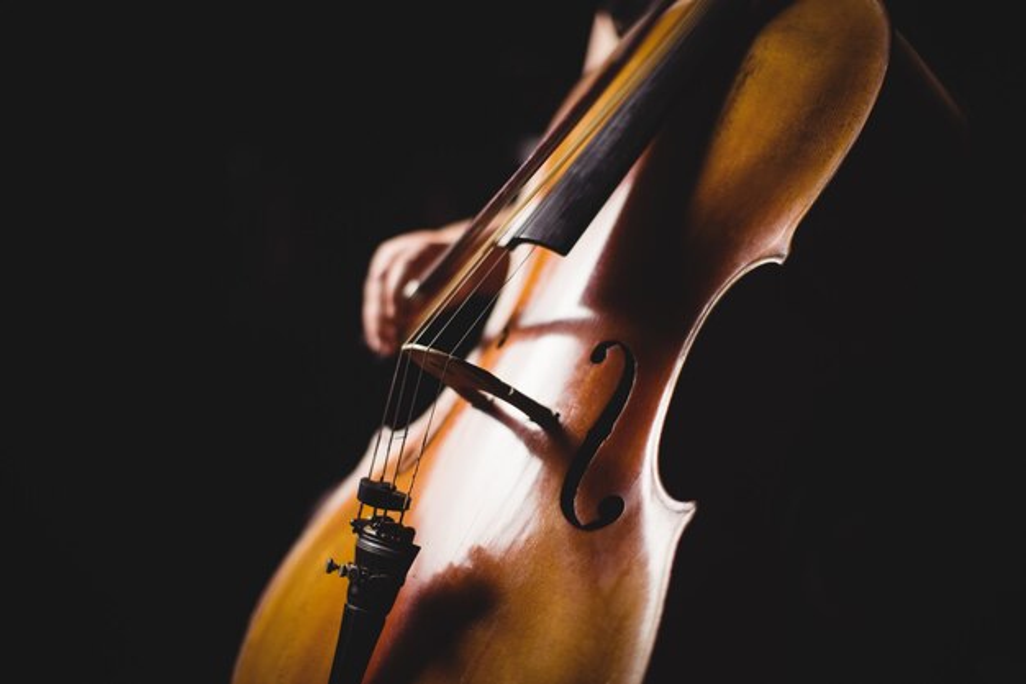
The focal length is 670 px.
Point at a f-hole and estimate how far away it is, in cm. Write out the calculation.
Pixel: (597, 442)
Opposite edges: (581, 528), (620, 343)
Size in pixels = √((620 − 581)² + (528 − 343)²) = 189 px
Actual size ≈ 13.0 cm
Distance from the camera = focal length × actual size / size in pixels = 670 × 13.0 / 189 = 46.1 cm
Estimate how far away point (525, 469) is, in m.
0.467
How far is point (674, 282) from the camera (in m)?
0.521
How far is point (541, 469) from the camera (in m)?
0.460
